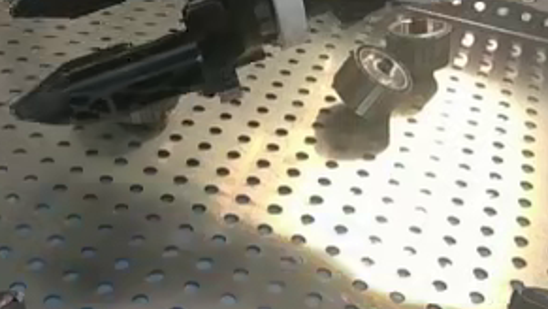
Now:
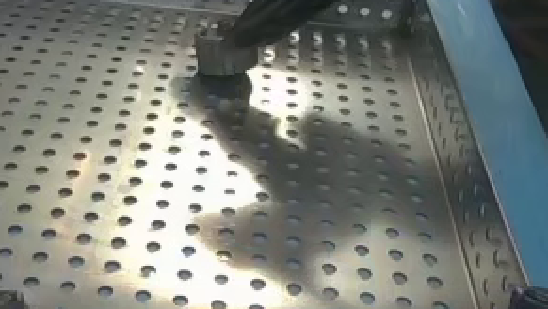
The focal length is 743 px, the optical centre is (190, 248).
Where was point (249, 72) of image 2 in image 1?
[437, 72]
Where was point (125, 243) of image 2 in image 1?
[280, 211]
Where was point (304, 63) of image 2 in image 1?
[496, 71]
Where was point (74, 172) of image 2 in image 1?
[245, 138]
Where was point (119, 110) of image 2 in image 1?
[299, 88]
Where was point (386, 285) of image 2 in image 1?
hidden
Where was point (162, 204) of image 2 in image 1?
[324, 182]
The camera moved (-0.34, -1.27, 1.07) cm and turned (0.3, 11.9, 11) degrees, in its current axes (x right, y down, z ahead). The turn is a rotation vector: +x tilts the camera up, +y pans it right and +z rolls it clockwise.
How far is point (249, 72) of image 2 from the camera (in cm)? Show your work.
In image 1: (437, 72)
Lens distortion: small
Without the rotation = (437, 72) rotated by (-0.3, -11.9, -11) degrees = (240, 55)
Shift in y = 55 - 72 = -17 px
Pixels from centre = 55 - 248 = -193 px
Depth = (focal length × move down - pixels from centre × move ahead) / shift = (743 × (-1.27) - (-193) × 1.07) / (-17) = (-943.61 - (-206.51)) / (-17) = -737.1 / (-17) = 43.4 cm
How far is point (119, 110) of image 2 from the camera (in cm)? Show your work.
In image 1: (299, 88)
Lens distortion: small
Without the rotation = (299, 88) rotated by (-0.3, -11.9, -11) degrees = (113, 90)
Shift in y = 90 - 110 = -20 px
Pixels from centre = 90 - 248 = -158 px
Depth = (focal length × move down - pixels from centre × move ahead) / shift = (743 × (-1.27) - (-158) × 1.07) / (-20) = (-943.61 - (-169.06)) / (-20) = -774.55 / (-20) = 38.7 cm
